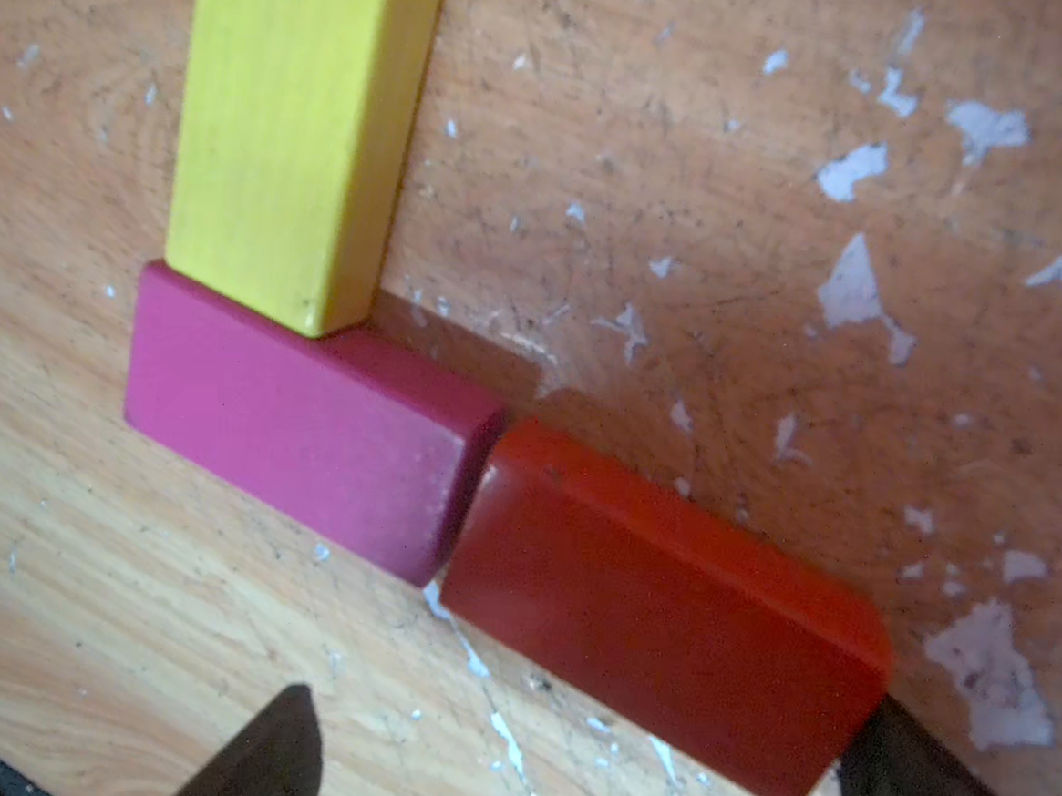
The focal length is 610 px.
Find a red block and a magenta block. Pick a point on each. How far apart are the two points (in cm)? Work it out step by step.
Red block: pixel (658, 619), depth ≈ 8.6 cm
Magenta block: pixel (298, 440), depth ≈ 9.6 cm
Difference across the image ≈ 5.9 cm
Depth difference = 9.6 - 8.6 = 1.0 cm
Straight-line distance = √(difference across the image² + depth difference²) = √(5.9² + 1.0²) = 6.0 cm
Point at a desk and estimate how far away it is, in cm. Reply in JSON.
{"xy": [5, 590], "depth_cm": 15.0}
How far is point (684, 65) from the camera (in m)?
0.084
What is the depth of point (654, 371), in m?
0.094
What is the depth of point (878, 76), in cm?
7.8
